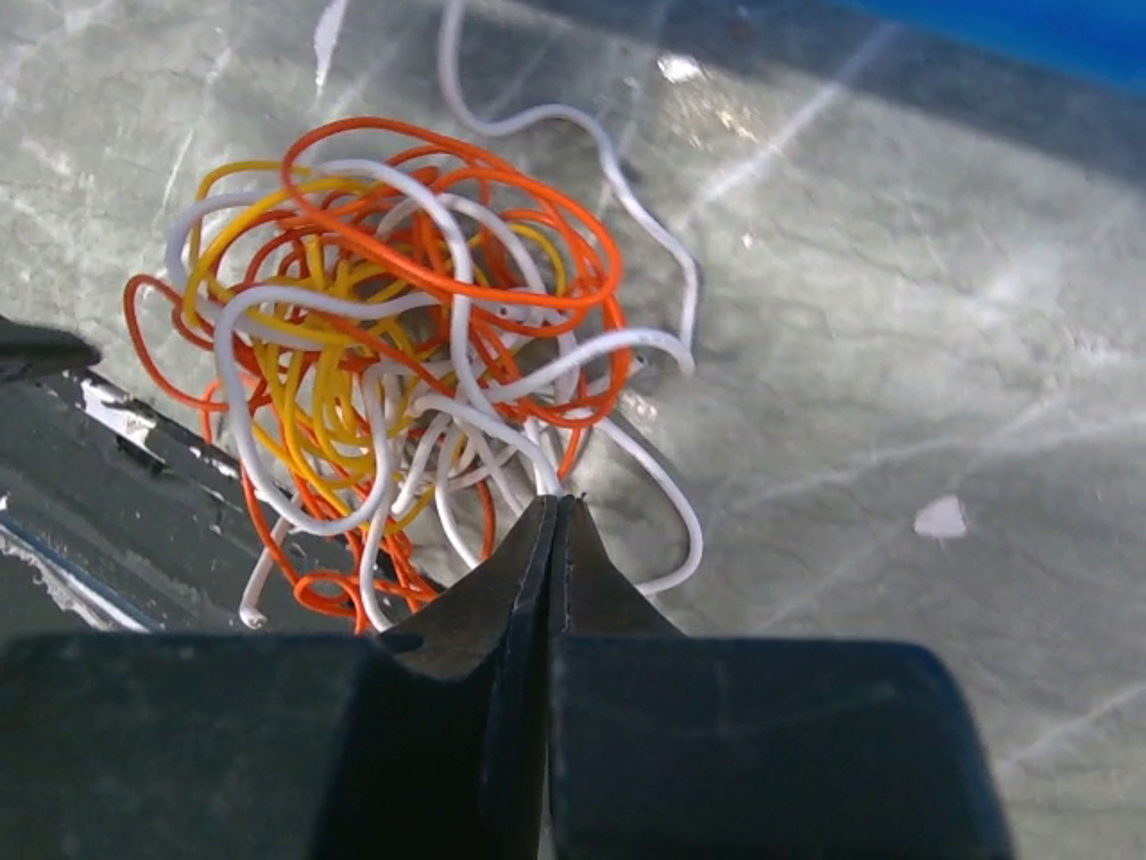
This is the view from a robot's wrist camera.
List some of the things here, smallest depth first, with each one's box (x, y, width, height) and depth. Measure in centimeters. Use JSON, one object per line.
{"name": "black plastic part", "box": [0, 319, 100, 64], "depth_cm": 11.5}
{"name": "orange cord", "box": [124, 116, 508, 516], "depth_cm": 14.8}
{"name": "yellow cord", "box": [183, 161, 385, 373], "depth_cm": 15.4}
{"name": "white cord", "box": [165, 0, 539, 631], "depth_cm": 16.6}
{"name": "black plastic part", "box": [0, 371, 355, 261], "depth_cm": 21.3}

